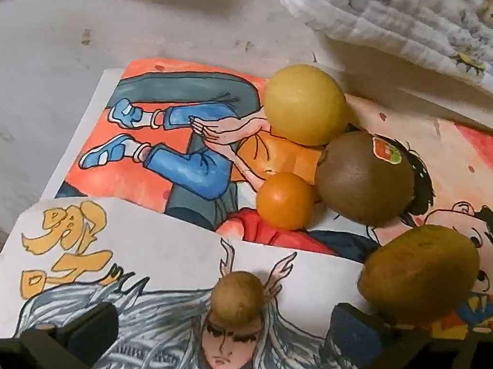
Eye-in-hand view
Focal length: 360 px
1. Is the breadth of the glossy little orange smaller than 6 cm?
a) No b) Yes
b
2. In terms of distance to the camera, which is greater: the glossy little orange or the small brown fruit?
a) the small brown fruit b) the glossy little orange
b
